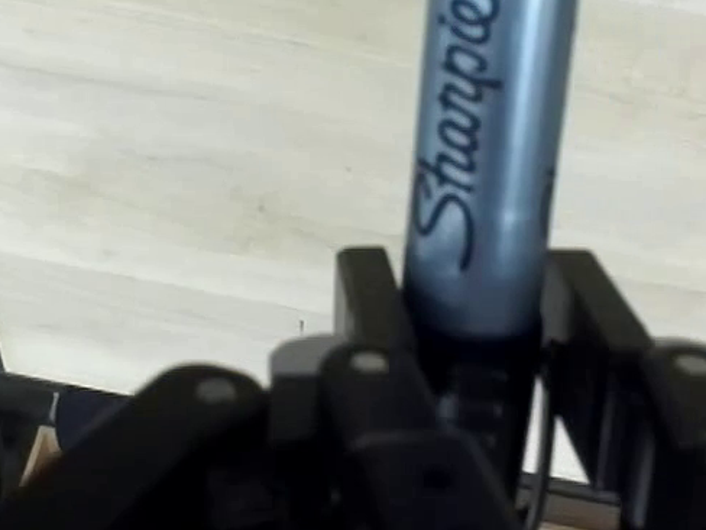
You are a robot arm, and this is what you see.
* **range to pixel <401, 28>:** 420 mm
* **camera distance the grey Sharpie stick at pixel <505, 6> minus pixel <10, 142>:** -378 mm
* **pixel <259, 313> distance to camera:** 610 mm
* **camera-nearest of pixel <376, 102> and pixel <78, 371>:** pixel <376, 102>
